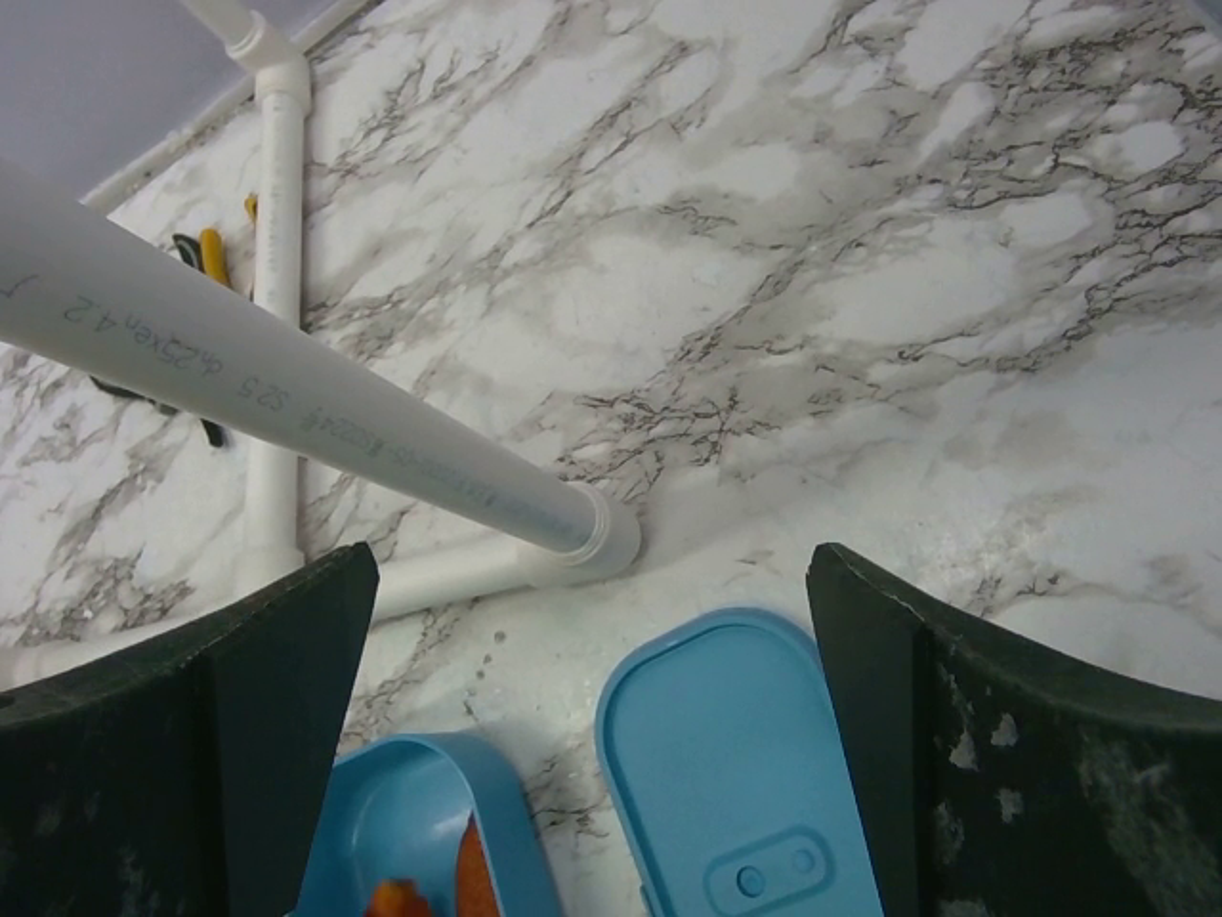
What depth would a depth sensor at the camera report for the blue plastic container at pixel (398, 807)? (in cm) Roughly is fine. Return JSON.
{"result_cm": 34}
